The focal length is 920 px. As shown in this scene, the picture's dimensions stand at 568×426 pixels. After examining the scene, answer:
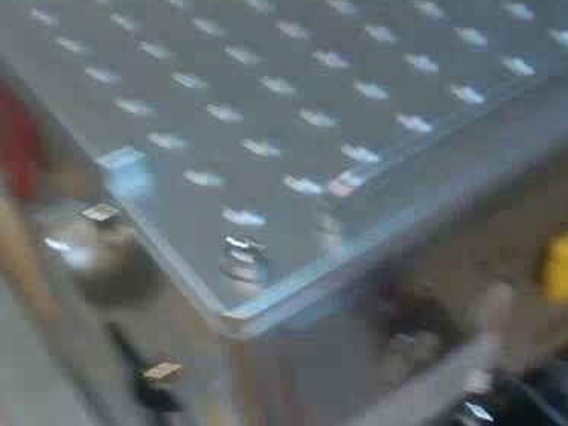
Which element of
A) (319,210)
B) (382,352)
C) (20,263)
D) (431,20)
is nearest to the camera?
(319,210)

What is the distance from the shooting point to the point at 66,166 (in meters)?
0.264

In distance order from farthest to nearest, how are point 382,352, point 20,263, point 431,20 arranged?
point 20,263 → point 431,20 → point 382,352

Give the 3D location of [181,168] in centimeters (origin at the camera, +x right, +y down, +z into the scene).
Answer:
(-2.5, -1.1, 23.0)

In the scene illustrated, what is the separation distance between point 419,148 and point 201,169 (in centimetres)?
5.4

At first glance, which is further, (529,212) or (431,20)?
(431,20)

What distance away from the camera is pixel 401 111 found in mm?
234

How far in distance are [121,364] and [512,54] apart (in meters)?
0.211

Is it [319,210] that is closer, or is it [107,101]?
[319,210]

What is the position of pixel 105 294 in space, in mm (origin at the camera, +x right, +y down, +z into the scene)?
(-53, 24, 274)

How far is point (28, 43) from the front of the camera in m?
0.273

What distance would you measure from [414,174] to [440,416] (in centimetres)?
9.7

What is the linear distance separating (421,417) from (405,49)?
108 millimetres

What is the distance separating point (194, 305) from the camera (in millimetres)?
207

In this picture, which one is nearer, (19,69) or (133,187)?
(133,187)

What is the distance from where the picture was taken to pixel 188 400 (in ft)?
0.946

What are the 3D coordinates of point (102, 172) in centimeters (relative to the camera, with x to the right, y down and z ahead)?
(-4.5, -1.0, 22.8)

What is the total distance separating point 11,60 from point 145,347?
0.336 feet

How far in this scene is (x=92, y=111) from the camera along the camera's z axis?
0.814 ft

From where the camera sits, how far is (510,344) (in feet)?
0.928

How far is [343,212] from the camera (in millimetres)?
214

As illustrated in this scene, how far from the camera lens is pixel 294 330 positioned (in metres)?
0.209

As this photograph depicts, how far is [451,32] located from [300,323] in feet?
0.325
